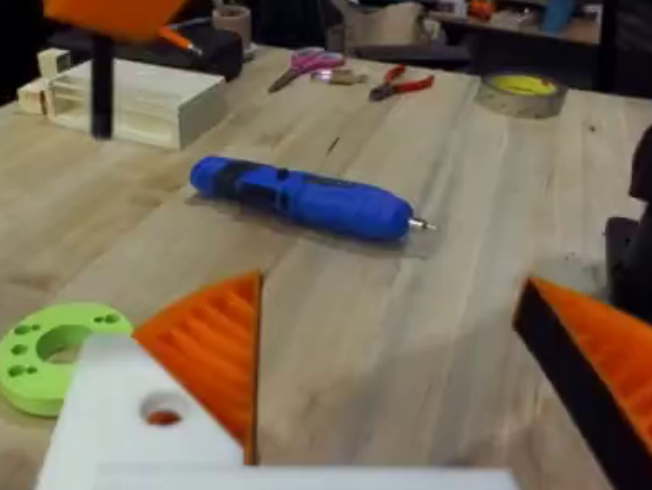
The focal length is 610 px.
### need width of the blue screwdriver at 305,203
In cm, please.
4.7 centimeters

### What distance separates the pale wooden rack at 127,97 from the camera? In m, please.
0.696 meters

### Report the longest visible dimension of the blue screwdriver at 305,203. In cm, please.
22.5 centimeters

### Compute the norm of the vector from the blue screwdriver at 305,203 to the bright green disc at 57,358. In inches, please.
9.5 inches

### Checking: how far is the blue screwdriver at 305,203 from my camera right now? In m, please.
0.522 meters

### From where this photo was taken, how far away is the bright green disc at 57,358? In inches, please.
15.7 inches

